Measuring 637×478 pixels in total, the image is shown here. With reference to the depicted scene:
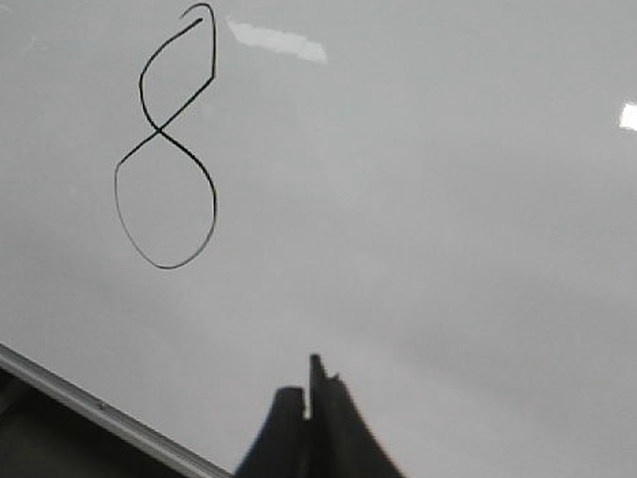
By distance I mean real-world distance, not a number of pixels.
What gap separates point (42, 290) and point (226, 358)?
0.567 ft

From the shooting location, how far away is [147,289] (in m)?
0.465

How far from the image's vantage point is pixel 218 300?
0.437 meters

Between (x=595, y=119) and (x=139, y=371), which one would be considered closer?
(x=595, y=119)

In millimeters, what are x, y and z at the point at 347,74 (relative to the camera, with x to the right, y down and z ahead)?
(16, -92, 378)

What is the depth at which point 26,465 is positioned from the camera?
119.7cm

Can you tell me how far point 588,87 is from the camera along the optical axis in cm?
32.1

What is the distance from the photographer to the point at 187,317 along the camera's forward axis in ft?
1.479

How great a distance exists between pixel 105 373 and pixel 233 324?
0.126 metres

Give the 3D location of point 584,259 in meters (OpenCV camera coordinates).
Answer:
(0.129, 0.010, 0.329)

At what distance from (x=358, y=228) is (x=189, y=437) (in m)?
0.197

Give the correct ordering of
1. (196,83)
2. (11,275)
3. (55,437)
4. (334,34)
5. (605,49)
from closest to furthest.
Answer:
(605,49)
(334,34)
(196,83)
(11,275)
(55,437)

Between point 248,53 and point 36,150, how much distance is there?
19.7 centimetres

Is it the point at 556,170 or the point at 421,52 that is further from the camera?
the point at 421,52

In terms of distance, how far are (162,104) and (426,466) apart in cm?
27.8

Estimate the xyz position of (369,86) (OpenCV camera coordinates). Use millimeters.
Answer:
(28, -84, 373)

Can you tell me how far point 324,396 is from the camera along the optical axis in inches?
4.19

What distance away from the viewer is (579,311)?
0.333 m

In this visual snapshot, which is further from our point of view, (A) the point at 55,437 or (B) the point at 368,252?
(A) the point at 55,437

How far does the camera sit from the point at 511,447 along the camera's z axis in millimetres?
356

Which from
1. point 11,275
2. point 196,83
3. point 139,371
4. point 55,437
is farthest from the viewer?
point 55,437

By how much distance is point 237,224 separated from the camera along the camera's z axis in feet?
1.390

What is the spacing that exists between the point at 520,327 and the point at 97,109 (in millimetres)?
315
